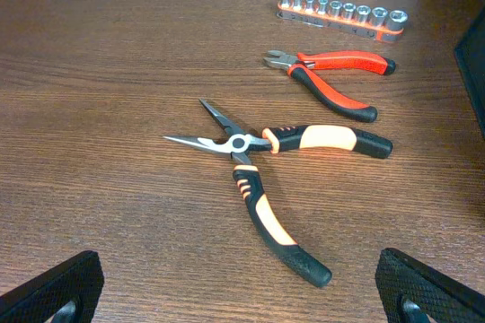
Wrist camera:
> Where does the orange-and-black long-nose pliers at (286, 138) sit laterally compared with the fingertips (centimeters)? Round it.
3 cm right
> From this vantage point, how far off is the orange-and-black long-nose pliers at (286, 138) (centimeters)? Round it.
21 cm
